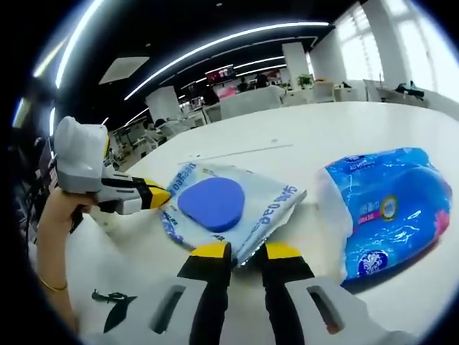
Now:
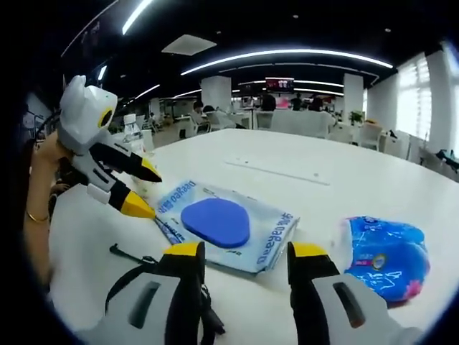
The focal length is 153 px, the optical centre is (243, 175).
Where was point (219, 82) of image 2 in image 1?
[163, 93]
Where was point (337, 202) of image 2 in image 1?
[307, 158]
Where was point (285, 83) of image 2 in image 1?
[225, 71]
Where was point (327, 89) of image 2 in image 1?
[269, 65]
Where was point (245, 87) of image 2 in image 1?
[189, 89]
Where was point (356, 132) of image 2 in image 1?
[309, 94]
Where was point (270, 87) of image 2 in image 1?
[212, 80]
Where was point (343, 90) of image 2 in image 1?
[285, 61]
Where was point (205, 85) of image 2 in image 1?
[150, 101]
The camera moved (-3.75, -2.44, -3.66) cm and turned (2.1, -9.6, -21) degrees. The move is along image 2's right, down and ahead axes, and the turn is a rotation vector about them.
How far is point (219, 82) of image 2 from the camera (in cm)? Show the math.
Match in image 1: (163, 93)
Lens distortion: too large to triangulate
Depth by eye ≈ 493.4 cm
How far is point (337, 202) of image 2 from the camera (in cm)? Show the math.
Match in image 1: (307, 158)
Lens distortion: too large to triangulate
Depth by eye ≈ 25.2 cm
